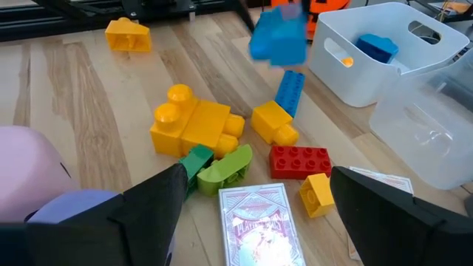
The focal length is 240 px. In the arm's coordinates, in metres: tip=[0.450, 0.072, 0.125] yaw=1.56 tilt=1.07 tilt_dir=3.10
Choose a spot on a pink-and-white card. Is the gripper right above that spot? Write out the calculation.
Pink-and-white card: at (259, 222)
Where the gripper would land: (239, 250)
Error right in the picture ~ 0.018 m
Error up in the picture ~ 0.023 m
Picture right, in the arm's axes = (cos(yaw), sin(yaw)) = (cos(1.56), sin(1.56)) = (0.011, 1.000)
Picture up, in the arm's axes = (-sin(yaw), cos(yaw)) = (-1.000, 0.011)
Move = error right * picture right + error up * picture up = 0.018 * (0.011, 1.000) + 0.023 * (-1.000, 0.011) = (-0.023, 0.018) m
Target = tip + move = (0.450, 0.072) + (-0.023, 0.018) = (0.427, 0.090) m
Distance to move = sqrt((-0.023)**2 + 0.018**2) = 0.029 m
Lined up (within 0.02 m)? 0.029 >= 0.02, so no
